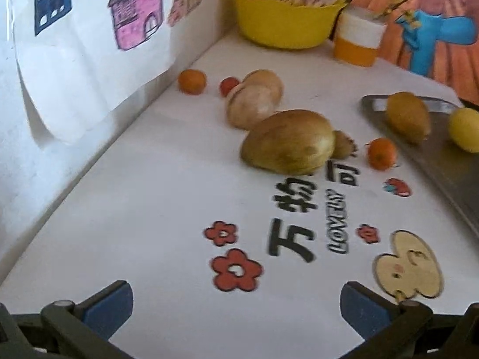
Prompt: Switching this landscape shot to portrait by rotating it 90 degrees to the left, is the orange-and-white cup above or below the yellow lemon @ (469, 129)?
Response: Below

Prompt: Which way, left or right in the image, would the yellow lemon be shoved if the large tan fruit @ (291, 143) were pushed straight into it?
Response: Right

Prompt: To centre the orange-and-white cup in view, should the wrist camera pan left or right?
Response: Right

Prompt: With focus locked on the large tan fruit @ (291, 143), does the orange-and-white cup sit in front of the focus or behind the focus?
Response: Behind the focus

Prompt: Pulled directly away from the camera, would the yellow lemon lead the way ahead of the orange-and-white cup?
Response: No

